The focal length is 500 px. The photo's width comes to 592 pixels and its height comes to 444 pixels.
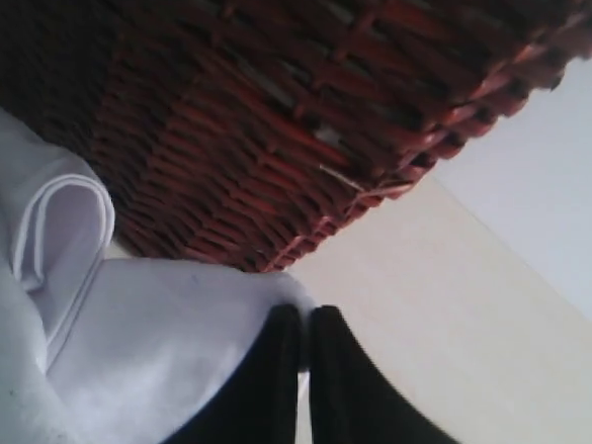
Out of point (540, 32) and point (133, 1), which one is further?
point (133, 1)

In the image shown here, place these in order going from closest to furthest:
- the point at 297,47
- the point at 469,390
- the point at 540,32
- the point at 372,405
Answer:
the point at 372,405 → the point at 540,32 → the point at 297,47 → the point at 469,390

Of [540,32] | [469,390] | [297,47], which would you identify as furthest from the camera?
[469,390]

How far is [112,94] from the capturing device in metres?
0.25

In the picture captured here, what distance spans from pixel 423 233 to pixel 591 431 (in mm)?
240

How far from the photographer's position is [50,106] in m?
0.29

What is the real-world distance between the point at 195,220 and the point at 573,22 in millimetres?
214

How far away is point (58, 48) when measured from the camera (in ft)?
0.82

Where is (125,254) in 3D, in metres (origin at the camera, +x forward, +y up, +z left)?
(0.350, -0.022, 0.118)

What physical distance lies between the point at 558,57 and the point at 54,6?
213mm

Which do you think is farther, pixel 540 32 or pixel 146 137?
pixel 146 137

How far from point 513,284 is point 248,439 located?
20.38 inches

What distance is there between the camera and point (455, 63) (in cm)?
14.5

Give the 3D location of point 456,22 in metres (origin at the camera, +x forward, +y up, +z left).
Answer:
(0.139, 0.056, -0.045)

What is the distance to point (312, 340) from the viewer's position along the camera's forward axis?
4.03 inches

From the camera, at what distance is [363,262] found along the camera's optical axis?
44.8cm

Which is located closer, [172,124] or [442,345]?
[172,124]

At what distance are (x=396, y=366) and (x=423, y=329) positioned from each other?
50 mm

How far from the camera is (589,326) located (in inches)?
21.60

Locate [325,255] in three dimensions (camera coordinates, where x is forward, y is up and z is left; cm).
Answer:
(43.1, -2.9, -2.5)

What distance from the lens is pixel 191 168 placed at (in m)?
0.26

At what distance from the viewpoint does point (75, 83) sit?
259 millimetres

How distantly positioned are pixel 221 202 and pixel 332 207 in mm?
69
